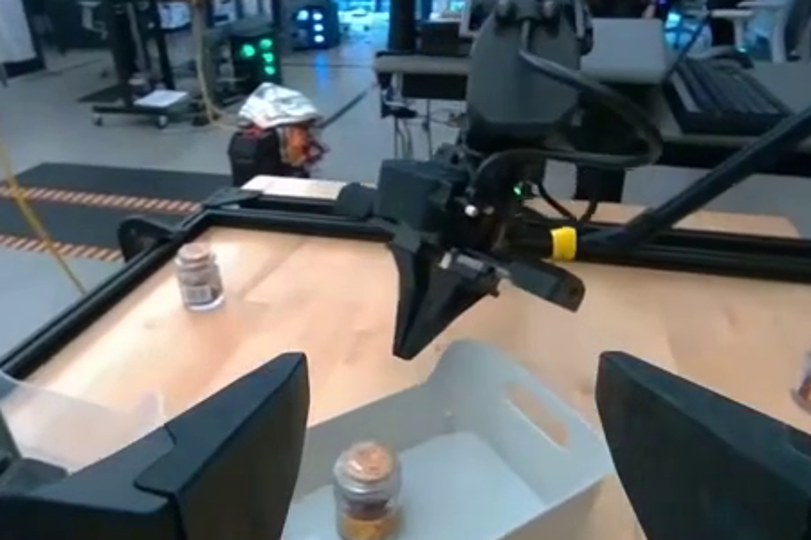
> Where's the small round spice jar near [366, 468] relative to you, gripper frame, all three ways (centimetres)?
left: 2.6, down: 15.6, forward: 17.8
